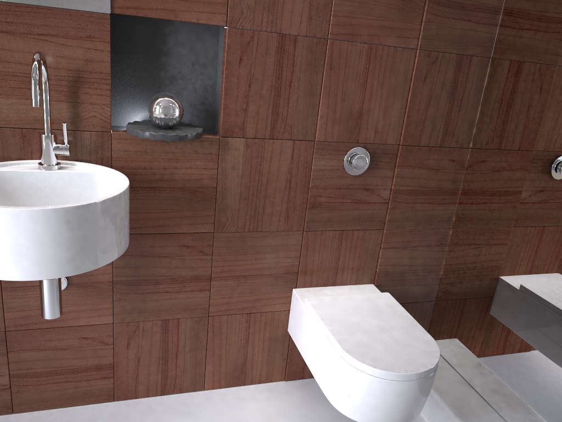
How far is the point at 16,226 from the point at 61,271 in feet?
0.45

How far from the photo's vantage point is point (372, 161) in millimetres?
1687

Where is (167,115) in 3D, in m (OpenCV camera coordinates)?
(-0.32, -0.27, 1.37)

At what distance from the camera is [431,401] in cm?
176

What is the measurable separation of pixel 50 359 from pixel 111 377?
0.68 ft

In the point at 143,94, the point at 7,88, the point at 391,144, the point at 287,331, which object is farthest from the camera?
the point at 287,331

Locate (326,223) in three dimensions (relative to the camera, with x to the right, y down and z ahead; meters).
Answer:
(0.16, 0.04, 1.72)

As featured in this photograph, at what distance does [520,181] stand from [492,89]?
0.34 m

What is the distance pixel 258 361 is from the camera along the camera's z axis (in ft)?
6.03

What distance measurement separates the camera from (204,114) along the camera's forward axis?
1578mm

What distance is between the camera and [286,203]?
64.8 inches

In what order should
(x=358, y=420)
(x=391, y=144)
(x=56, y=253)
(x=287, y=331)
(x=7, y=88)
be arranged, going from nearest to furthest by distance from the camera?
(x=56, y=253) < (x=7, y=88) < (x=358, y=420) < (x=391, y=144) < (x=287, y=331)

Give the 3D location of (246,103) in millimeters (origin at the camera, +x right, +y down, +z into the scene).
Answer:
(-105, -330, 1489)

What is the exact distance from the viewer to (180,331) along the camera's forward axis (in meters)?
1.69

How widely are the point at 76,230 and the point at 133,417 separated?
0.87 metres

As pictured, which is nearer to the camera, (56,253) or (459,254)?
(56,253)

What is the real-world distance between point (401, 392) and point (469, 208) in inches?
30.4

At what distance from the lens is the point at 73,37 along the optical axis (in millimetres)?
1291

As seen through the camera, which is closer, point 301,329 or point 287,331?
point 301,329

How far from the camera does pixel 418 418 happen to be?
1790mm

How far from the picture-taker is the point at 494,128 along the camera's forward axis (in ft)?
5.48

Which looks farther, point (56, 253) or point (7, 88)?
point (7, 88)

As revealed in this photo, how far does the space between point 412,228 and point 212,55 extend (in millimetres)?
950
